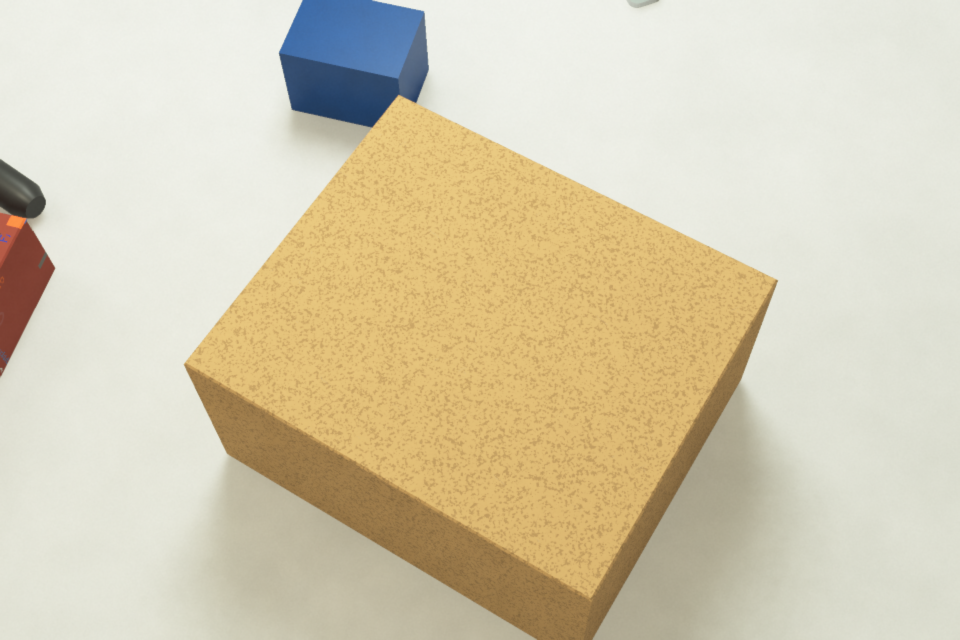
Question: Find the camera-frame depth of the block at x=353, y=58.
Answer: approx. 0.607 m

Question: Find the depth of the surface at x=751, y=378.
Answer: approx. 0.573 m

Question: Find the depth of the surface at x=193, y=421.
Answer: approx. 0.567 m

